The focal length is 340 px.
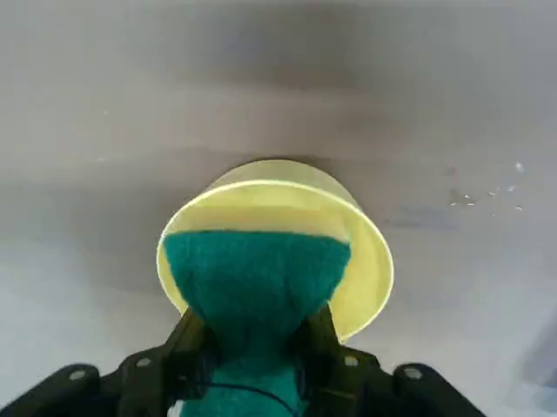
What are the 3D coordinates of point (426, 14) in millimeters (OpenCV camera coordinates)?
(60, -82, 138)

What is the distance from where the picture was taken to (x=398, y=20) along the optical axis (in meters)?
0.139

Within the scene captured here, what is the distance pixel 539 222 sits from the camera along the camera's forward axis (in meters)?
0.194

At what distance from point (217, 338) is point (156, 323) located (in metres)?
0.167

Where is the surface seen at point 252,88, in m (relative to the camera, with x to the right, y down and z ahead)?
(-0.013, -0.058, 0.158)

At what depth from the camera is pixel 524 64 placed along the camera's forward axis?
0.147 m

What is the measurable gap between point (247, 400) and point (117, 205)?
0.137m

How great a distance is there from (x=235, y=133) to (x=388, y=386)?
0.129 metres

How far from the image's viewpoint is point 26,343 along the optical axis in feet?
0.953

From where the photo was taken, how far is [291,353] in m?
0.125

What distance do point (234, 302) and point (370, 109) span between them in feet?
0.359

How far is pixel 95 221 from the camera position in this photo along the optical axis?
0.208 m

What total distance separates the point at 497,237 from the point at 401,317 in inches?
3.46

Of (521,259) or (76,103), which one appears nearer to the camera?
(76,103)

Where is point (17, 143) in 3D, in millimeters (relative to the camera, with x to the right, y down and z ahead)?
(-142, -37, 180)

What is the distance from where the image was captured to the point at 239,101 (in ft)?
0.531

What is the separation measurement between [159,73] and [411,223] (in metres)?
0.157

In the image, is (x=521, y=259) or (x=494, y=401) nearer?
(x=521, y=259)

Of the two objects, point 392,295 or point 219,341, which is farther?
point 392,295

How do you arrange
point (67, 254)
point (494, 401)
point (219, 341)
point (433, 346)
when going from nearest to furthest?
point (219, 341) → point (67, 254) → point (433, 346) → point (494, 401)

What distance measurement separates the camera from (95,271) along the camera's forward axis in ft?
0.770

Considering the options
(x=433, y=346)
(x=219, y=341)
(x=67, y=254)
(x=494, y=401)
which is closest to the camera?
(x=219, y=341)

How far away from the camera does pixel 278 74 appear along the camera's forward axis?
154 millimetres
